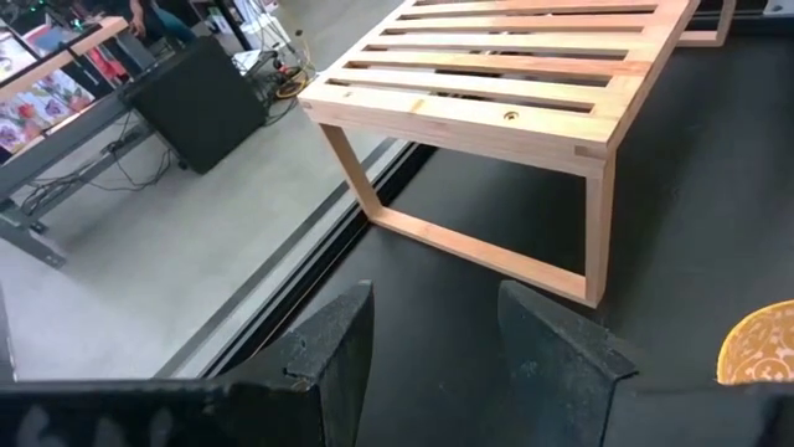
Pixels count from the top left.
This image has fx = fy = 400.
### how far left right up down to get on the yellow bowl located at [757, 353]
right: 19.8 centimetres and down: 9.3 centimetres

### find the forward offset of the yellow bowl from the fingertips along the gripper's axis
9.8 centimetres

